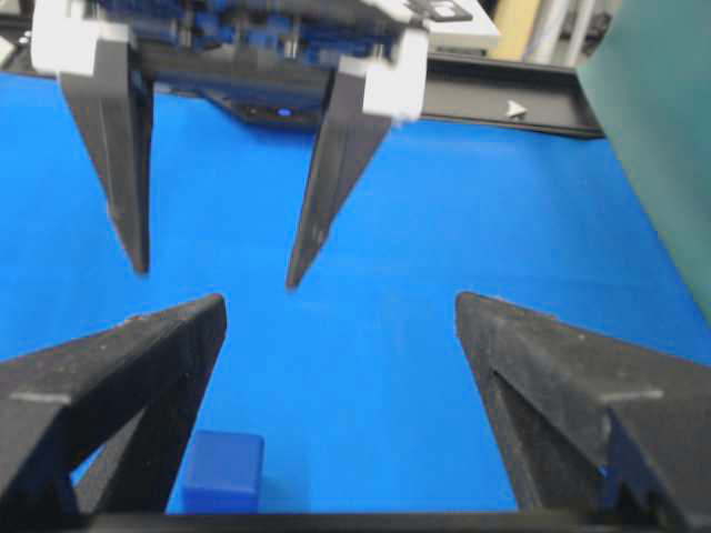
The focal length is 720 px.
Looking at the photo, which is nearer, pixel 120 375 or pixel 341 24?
pixel 120 375

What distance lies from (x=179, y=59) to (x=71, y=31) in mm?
34

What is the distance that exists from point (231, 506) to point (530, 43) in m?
2.662

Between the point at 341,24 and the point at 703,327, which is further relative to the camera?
the point at 703,327

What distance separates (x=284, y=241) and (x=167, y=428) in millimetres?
480

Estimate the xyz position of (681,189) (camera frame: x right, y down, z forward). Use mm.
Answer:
(304, -80, 661)

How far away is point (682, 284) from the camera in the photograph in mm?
633

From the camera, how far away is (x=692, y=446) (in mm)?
79

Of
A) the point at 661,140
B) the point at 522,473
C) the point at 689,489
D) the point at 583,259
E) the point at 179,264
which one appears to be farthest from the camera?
the point at 661,140

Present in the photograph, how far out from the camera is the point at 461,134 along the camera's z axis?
0.779 meters

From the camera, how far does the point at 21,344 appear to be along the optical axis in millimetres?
482

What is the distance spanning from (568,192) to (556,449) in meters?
0.638

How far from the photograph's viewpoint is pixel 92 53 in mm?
231

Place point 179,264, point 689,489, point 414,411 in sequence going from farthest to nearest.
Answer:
point 179,264, point 414,411, point 689,489

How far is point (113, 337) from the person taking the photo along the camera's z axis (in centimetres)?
11.8

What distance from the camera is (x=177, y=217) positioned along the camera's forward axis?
610mm

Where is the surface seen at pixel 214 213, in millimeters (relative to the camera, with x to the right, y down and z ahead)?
(-116, -54, 621)

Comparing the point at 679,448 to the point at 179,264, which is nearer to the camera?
the point at 679,448

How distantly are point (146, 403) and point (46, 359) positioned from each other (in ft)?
0.057

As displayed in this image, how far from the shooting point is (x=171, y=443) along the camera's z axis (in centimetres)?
12.8

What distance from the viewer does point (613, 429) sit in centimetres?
9.2

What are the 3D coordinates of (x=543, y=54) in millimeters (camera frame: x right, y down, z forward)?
(735, -841, 2741)

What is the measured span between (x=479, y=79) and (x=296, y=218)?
397 millimetres
